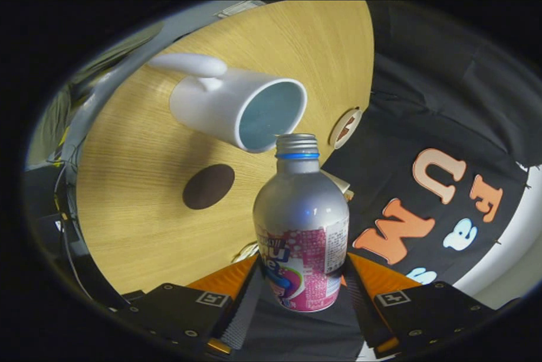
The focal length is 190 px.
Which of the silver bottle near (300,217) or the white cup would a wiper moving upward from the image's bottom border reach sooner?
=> The silver bottle.
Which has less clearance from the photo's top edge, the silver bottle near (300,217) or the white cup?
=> The white cup.
